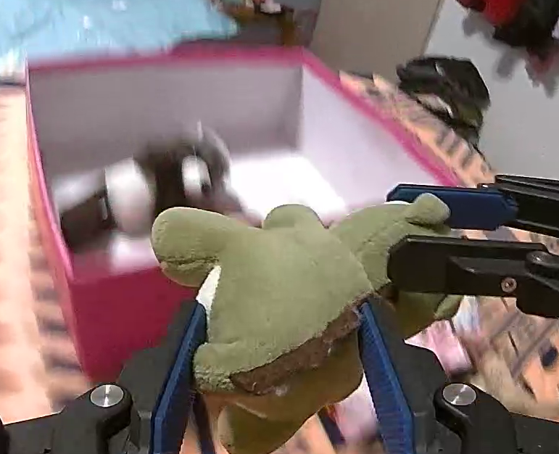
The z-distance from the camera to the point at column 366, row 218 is 15.5 cm.
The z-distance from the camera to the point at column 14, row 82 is 49.1 cm.
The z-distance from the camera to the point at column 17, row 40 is 81.3 cm.
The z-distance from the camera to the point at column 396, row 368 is 9.1 cm.
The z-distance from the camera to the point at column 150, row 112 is 39.7 cm.
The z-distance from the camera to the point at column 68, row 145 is 37.1 cm.
